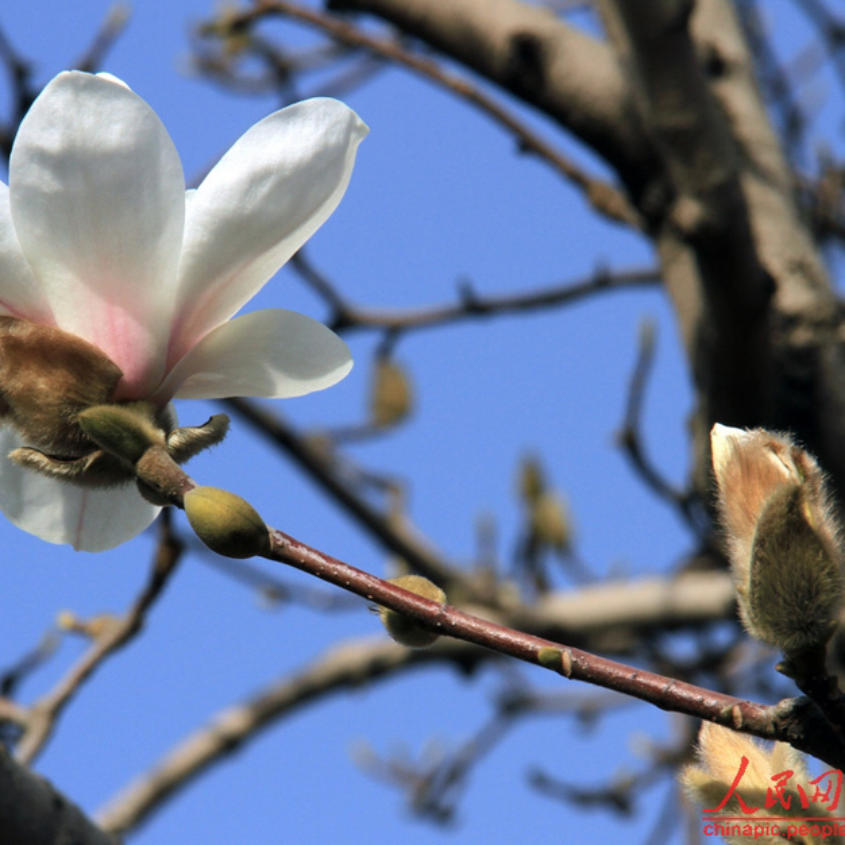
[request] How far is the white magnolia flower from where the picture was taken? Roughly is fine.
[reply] 36 cm
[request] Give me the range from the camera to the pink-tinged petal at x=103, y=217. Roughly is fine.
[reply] 36 cm
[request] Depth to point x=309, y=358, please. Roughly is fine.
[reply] 38 cm
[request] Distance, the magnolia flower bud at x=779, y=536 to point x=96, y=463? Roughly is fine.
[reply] 14 cm
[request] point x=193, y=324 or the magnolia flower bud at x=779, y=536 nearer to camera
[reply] the magnolia flower bud at x=779, y=536
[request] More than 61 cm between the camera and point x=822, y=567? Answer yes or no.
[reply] no
